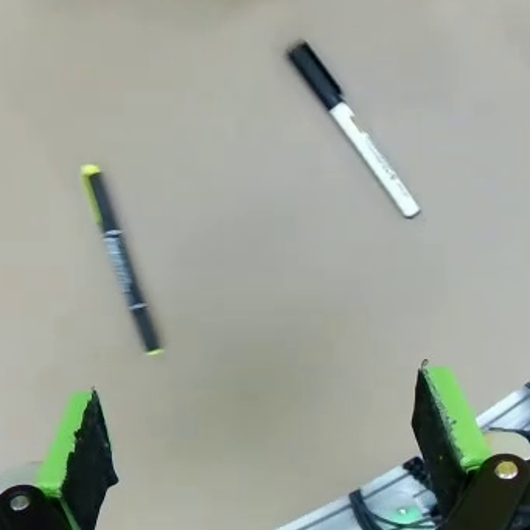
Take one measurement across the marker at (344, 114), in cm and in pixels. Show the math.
Real size ≈ 13.7 cm
Edge pixels: (294, 45), (417, 213)
Size in the image = √((417 − 294)² + (213 − 45)²) = 208 px
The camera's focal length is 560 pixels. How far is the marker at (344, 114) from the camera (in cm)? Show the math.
Distance = focal length × real size ÷ size in the image = 560 × 13.7 ÷ 208 = 36.9 cm
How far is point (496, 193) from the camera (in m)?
0.356
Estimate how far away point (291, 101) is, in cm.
36.5
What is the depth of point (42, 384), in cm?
38.4
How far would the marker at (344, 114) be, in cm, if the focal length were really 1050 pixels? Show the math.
Distance = focal length × real size ÷ size in the image = 1050 × 13.7 ÷ 208 = 69.2 cm
